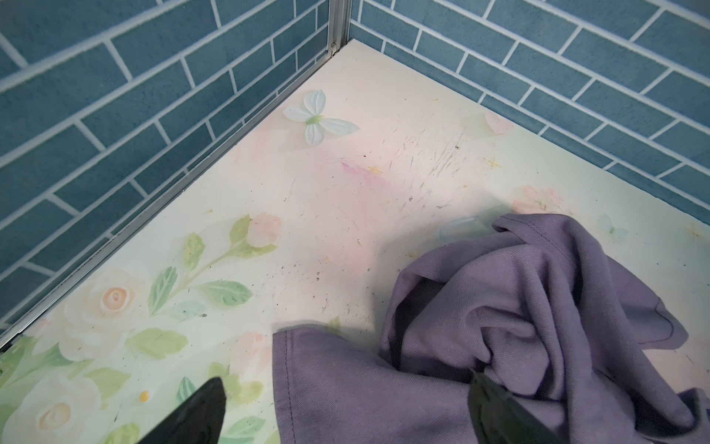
Depth of point (634, 325) from the viewer?
(A) 23.1 centimetres
(B) 72.1 centimetres
(C) 13.1 centimetres
(D) 40.8 centimetres
Answer:
A
Is the separation between point (415, 32) and the camera under 24 centimetres?
(A) Yes
(B) No
Answer:
B
In this picture, how far from the camera is point (402, 116)?
(A) 67.8 centimetres
(B) 25.4 centimetres
(C) 41.5 centimetres
Answer:
C
Which is the far one, point (87, 178) or point (294, 20)?
(A) point (294, 20)
(B) point (87, 178)
Answer:
A
Between point (548, 155) and point (482, 224), which is at greater depth?
(A) point (548, 155)
(B) point (482, 224)
Answer:
A
Work out how far point (634, 325) is from point (415, 32).
(A) 31.9 centimetres
(B) 49.6 centimetres
(C) 77.2 centimetres
Answer:
B
